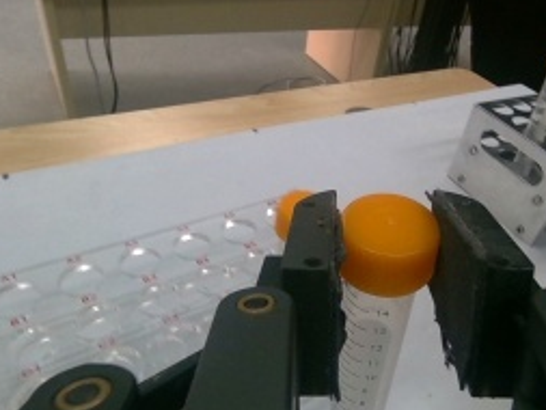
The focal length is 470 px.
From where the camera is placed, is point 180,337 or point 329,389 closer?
point 329,389

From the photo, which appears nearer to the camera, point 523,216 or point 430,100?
point 523,216

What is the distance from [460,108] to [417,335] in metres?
0.343

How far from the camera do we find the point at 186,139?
0.458 m

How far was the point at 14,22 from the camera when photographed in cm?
237.4

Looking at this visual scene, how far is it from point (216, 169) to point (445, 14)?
4.351 feet

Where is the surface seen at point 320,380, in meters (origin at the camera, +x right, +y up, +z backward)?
(0.009, -0.031, -0.082)

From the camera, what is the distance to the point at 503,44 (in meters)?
1.333

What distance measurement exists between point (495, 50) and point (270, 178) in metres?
1.276

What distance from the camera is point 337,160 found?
41.7 cm

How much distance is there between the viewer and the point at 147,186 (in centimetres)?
36.8

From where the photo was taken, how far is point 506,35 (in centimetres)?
132.0

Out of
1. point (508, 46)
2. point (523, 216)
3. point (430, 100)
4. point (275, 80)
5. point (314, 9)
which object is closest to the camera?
point (523, 216)

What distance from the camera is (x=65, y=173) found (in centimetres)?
37.3

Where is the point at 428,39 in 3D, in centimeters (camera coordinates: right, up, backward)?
(50.5, 53.6, -148.1)

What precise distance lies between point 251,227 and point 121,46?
2.260m

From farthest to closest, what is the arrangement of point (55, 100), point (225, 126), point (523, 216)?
point (55, 100) > point (225, 126) > point (523, 216)

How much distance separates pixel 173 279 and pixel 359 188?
8.61 inches

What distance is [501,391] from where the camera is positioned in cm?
7.9

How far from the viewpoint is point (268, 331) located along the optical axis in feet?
0.216

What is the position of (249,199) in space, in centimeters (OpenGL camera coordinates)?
(-1.7, 0.4, -36.5)

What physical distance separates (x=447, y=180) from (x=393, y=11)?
4.943 ft

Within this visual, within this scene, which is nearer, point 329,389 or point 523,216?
point 329,389
